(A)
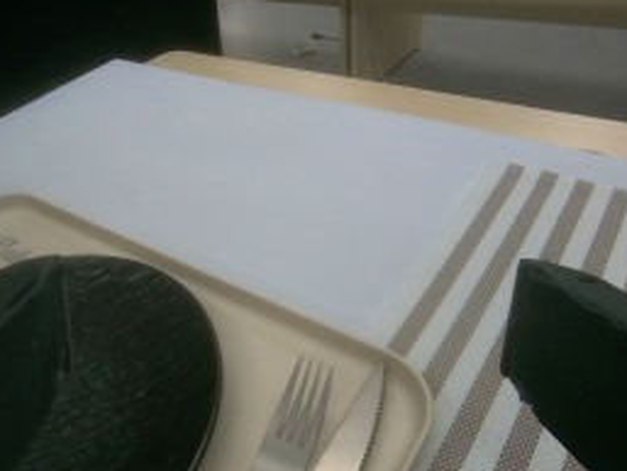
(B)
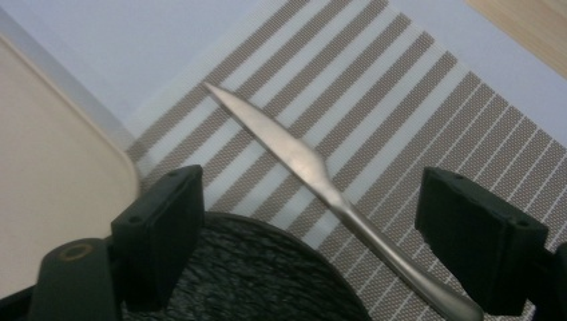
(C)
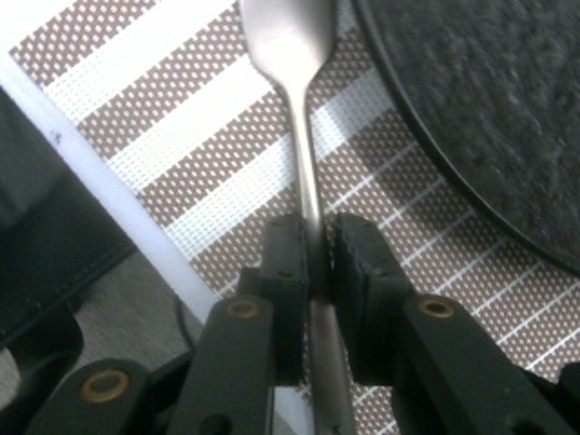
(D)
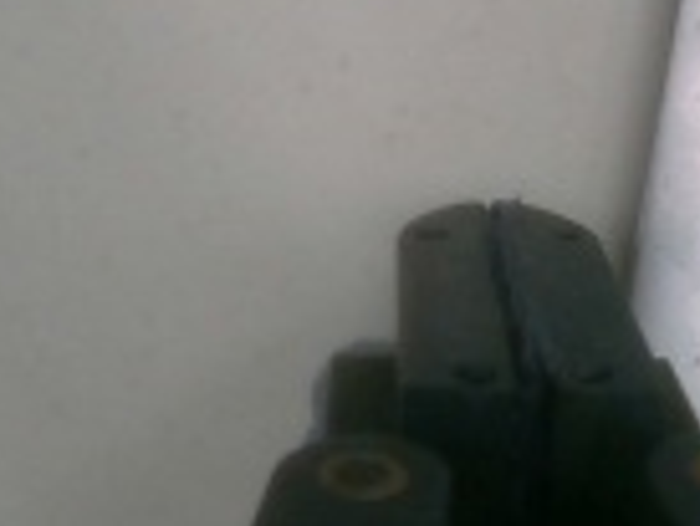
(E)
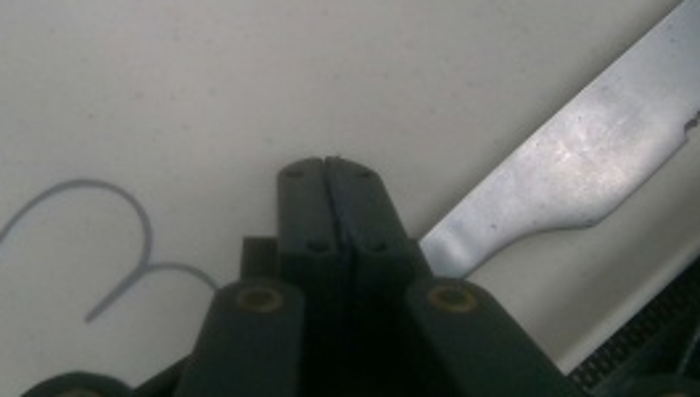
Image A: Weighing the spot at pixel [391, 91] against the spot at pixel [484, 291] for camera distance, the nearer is the spot at pixel [484, 291].
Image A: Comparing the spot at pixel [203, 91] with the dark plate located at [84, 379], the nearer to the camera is the dark plate located at [84, 379].
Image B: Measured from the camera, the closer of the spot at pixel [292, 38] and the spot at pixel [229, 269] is the spot at pixel [229, 269].
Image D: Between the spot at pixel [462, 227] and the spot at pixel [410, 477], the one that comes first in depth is the spot at pixel [410, 477].
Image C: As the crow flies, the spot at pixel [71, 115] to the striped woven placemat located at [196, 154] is 3.3 cm.
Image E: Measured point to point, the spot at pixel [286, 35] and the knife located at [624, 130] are 6.7 cm apart.
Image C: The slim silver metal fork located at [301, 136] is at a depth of 10.0 cm.
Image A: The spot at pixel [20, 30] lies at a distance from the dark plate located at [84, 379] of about 105.1 cm.
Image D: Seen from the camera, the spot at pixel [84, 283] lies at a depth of 11.7 cm.
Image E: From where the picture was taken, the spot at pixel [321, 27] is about 11.0 cm away.
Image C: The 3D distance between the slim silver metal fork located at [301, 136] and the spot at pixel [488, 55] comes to 4.7 cm.
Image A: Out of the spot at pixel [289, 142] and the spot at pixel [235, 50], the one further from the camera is the spot at pixel [235, 50].
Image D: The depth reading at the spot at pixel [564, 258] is 8.7 cm.
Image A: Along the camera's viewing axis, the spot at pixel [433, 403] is 25.2 cm out.
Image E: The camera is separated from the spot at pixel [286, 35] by 11.0 cm.
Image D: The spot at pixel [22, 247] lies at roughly 11.8 cm from the camera.
